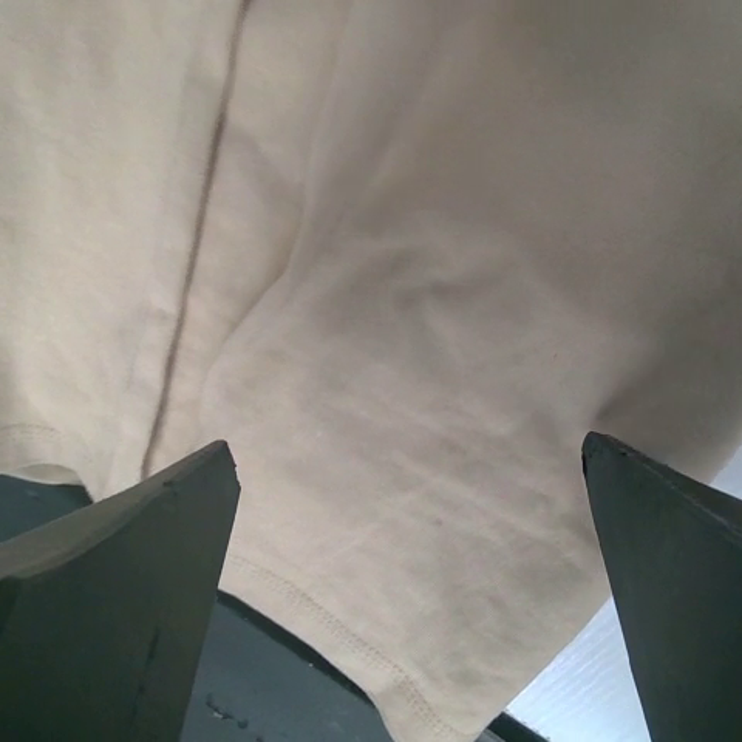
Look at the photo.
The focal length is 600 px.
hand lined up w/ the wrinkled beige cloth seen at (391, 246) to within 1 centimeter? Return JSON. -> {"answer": false}
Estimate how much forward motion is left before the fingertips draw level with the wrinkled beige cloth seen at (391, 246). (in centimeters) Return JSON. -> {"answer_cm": 4.3}
